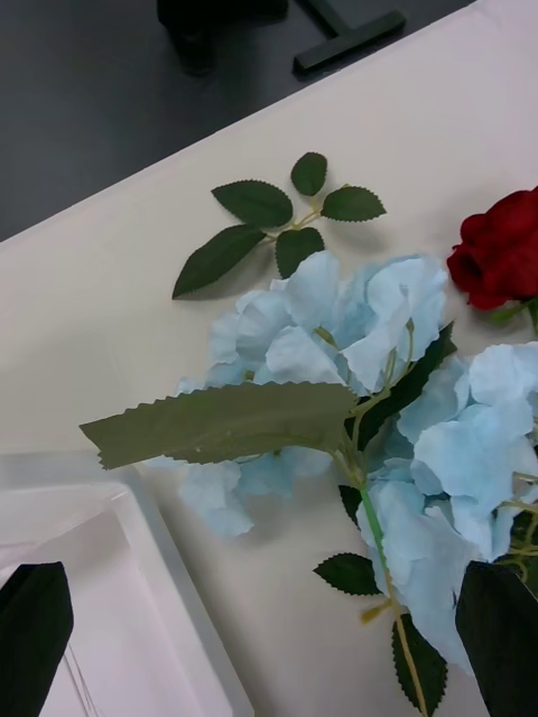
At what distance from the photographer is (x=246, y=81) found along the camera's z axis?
1.264 metres

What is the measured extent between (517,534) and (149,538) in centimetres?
18.3

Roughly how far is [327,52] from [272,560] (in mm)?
1449

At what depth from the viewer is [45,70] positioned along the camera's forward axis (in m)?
1.247

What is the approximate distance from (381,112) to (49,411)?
1.090 ft

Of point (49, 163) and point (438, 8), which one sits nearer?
point (49, 163)

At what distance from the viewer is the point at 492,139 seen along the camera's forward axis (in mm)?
345

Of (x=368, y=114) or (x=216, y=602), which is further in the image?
(x=368, y=114)

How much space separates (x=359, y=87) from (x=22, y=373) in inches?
13.21

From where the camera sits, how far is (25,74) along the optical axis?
4.072 ft

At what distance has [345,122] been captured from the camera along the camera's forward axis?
1.130ft

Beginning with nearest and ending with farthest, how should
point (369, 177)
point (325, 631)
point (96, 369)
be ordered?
point (325, 631) < point (96, 369) < point (369, 177)

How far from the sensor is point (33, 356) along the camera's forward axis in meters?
0.283

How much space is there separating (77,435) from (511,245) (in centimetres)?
28.2

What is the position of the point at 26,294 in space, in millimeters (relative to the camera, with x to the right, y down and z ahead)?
(-162, -44, 295)

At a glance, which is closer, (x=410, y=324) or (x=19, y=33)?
(x=410, y=324)

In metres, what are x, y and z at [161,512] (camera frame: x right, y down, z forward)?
(-0.062, 0.091, 0.259)

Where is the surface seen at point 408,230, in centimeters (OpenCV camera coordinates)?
(10.3, -9.4, 31.9)

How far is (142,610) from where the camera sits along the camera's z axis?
23.8 cm

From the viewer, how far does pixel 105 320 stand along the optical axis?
29.2 centimetres

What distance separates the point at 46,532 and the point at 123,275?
0.167 metres

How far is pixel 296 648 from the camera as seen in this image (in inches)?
9.53

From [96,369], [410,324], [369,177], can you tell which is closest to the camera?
[410,324]
